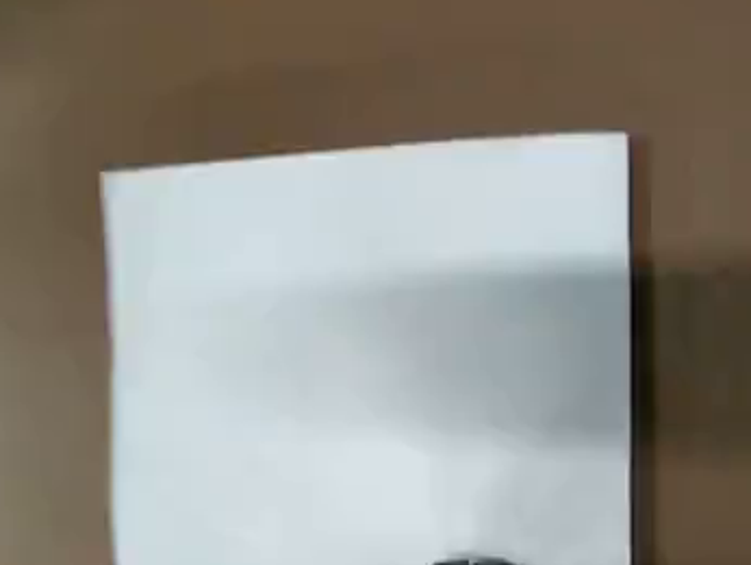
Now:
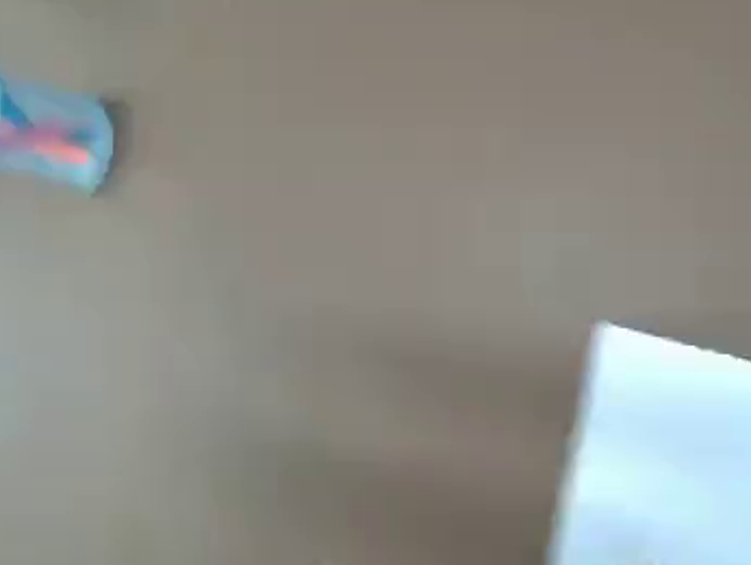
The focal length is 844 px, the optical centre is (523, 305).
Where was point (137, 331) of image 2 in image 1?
out of view
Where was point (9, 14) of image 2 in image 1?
out of view
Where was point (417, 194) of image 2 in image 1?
out of view
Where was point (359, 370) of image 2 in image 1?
out of view
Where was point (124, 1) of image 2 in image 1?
out of view
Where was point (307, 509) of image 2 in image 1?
out of view
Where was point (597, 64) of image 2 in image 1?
out of view
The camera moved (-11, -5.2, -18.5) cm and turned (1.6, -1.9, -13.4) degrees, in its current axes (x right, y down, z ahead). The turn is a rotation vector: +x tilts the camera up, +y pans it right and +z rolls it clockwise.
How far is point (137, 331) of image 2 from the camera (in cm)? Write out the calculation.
In image 1: out of view, so can't triangulate
Depth ≈ 67.7 cm
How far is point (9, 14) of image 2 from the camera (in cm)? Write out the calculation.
In image 1: out of view, so can't triangulate
Depth ≈ 88.6 cm
